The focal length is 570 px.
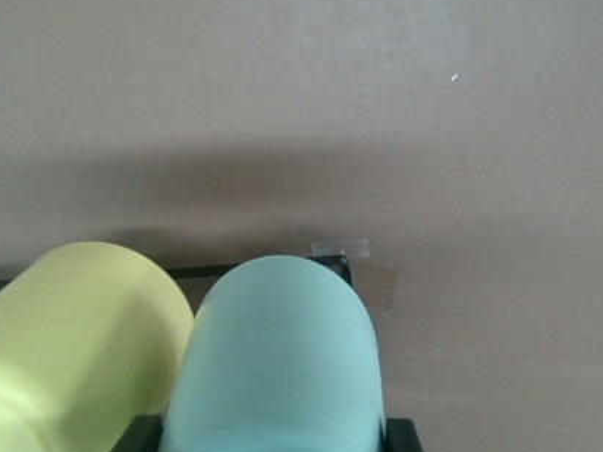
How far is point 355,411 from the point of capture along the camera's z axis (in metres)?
0.145

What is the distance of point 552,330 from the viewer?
12.28 inches

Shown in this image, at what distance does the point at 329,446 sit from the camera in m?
0.128

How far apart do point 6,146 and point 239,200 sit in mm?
121

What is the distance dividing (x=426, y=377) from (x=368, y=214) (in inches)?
3.97

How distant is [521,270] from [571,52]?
0.114m

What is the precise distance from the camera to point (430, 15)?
27.5 cm

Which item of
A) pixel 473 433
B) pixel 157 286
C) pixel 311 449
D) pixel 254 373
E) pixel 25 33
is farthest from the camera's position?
pixel 473 433

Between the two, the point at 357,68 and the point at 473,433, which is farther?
the point at 473,433

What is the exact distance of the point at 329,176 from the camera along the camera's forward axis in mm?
293

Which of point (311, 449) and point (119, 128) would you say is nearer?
point (311, 449)

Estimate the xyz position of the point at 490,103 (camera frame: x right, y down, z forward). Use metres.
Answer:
(0.095, -0.062, 0.284)

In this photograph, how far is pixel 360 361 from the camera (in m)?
0.169

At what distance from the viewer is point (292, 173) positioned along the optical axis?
0.293 metres

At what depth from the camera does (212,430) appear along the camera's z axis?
0.433 feet

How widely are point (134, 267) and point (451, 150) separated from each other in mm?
168

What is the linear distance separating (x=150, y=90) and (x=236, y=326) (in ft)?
0.518

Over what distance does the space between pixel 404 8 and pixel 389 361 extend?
0.611ft

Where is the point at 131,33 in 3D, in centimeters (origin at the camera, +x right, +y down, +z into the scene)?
(-8.2, -9.3, 27.8)

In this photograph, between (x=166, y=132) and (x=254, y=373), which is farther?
(x=166, y=132)

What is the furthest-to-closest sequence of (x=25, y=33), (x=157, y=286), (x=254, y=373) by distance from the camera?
(x=25, y=33), (x=157, y=286), (x=254, y=373)

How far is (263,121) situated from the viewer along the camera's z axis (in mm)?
287

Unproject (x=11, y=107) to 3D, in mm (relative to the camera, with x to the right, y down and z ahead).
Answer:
(-145, -59, 287)
